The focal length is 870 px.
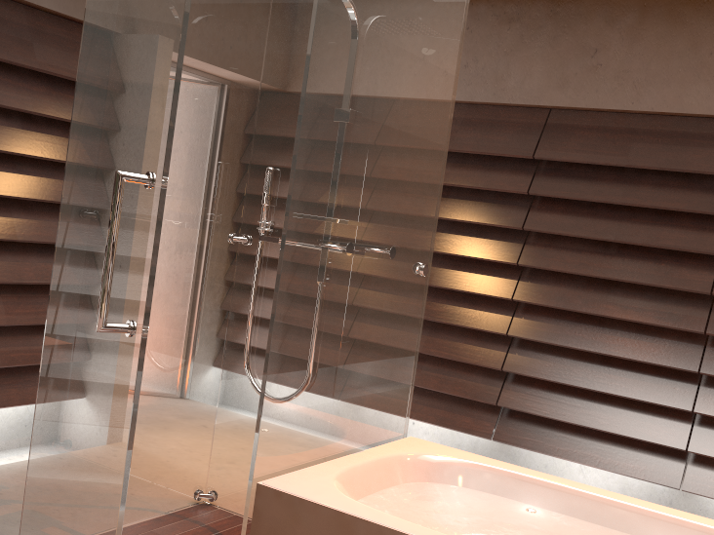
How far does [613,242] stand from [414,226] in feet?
5.90

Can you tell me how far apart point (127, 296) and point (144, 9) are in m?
0.76

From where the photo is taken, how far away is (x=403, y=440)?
3.05 m

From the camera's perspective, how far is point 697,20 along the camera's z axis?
13.7 feet

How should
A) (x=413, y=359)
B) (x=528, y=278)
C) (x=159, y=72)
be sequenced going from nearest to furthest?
(x=159, y=72) < (x=413, y=359) < (x=528, y=278)

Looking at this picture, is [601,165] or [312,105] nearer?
[312,105]

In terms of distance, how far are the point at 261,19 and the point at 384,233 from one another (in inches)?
48.0

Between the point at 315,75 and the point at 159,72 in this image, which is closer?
the point at 159,72

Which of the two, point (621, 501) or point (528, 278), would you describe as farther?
point (528, 278)

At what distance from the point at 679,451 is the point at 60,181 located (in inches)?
127

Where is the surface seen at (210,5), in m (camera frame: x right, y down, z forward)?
(-0.55, -0.98, 3.24)

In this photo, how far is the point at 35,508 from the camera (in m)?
2.73

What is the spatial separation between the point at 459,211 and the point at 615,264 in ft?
2.97

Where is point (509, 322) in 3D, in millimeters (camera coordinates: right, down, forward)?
(815, 291, 4591)

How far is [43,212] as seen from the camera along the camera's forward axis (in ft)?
13.3

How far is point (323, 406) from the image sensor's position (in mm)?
2644

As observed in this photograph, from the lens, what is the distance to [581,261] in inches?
173

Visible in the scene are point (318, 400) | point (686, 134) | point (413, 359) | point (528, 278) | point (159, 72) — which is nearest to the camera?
point (159, 72)

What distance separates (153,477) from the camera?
3354mm

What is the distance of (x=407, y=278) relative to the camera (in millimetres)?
2981

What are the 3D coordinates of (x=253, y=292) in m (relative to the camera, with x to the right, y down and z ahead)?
(-0.42, 0.10, 3.49)

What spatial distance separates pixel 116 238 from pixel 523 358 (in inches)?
114

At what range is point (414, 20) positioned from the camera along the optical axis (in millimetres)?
2766
